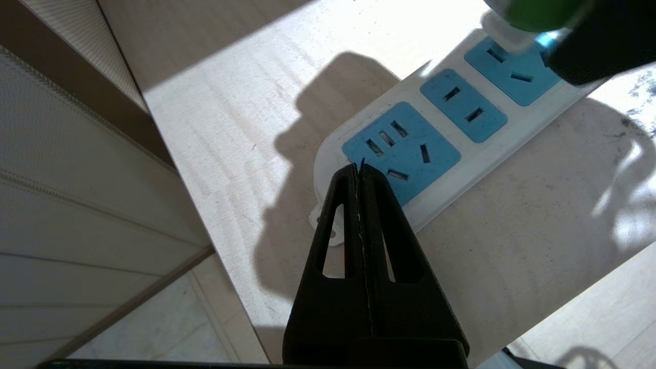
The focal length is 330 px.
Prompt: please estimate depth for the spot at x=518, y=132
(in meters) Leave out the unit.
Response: 0.137

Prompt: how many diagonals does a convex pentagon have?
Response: A convex pentagon has five diagonals.

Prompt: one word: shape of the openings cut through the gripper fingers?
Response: Triangular

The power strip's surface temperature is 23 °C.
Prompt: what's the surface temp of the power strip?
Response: 23 °C

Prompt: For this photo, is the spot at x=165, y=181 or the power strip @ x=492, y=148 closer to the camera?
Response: power strip @ x=492, y=148

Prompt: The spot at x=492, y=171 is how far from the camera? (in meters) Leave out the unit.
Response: 0.157

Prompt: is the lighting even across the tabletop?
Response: No, there are hard dark shadows next to brightly lit patches.

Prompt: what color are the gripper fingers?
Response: Black

